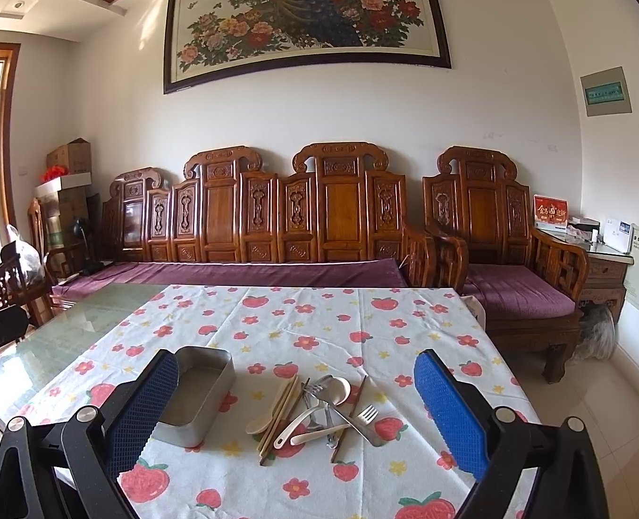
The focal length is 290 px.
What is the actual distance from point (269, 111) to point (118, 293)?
126.1 cm

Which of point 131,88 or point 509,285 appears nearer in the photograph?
point 509,285

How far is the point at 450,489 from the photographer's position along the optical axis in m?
0.27

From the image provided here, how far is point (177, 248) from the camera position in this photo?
66.00 inches

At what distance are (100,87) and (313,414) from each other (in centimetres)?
265.6

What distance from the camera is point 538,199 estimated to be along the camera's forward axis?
4.490ft

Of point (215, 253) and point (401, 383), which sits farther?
point (215, 253)

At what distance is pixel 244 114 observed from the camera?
5.057 feet

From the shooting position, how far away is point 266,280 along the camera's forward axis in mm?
1315

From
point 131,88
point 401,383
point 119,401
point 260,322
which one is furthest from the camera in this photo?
point 131,88

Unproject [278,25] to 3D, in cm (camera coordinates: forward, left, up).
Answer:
(133.1, 21.0, 142.7)

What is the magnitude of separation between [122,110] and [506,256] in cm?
273.7

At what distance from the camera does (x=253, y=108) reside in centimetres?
152.7

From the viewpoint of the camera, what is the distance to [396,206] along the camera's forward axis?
1.51 meters

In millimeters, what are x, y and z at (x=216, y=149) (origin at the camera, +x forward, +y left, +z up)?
(1608, 613, 680)

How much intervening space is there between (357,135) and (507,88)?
1.06 metres

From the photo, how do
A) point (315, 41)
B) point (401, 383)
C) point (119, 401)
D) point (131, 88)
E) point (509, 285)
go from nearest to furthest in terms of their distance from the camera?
point (119, 401), point (401, 383), point (509, 285), point (315, 41), point (131, 88)

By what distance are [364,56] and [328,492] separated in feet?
5.99

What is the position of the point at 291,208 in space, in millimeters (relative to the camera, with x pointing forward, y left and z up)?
(1580, 152, 279)

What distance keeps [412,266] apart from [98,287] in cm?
162.4

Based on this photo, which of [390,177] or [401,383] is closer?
[401,383]

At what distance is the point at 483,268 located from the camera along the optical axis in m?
1.34

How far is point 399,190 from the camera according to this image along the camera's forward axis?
58.95 inches
